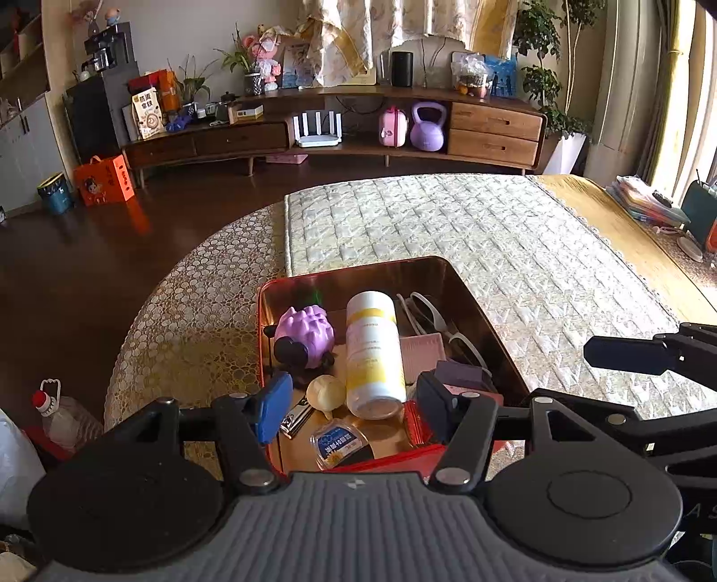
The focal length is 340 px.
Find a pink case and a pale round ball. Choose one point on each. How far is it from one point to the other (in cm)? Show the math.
Pink case: at (424, 349), depth ≈ 28.6 cm
Pale round ball: at (327, 391), depth ≈ 25.0 cm
Offset in the image plane ≈ 8.5 cm
Depth offset = 28.6 − 25.0 = 3.6 cm
Straight-line distance = √(offset in the image plane² + depth offset²) = √(8.5² + 3.6²) = 9.2 cm
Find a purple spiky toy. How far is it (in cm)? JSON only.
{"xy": [307, 329], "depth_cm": 27.1}
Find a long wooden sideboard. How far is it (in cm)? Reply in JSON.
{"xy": [358, 147], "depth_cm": 168.5}
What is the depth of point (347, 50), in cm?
144.3
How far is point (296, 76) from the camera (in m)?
1.616
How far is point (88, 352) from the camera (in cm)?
93.5
